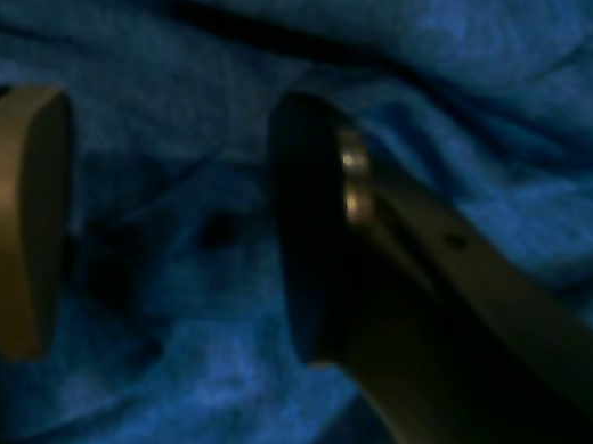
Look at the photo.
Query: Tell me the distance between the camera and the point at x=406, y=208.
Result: Estimated at 8.7 centimetres.
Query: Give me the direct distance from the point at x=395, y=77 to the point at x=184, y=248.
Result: approx 5.2 centimetres
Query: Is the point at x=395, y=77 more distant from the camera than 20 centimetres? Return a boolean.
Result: False
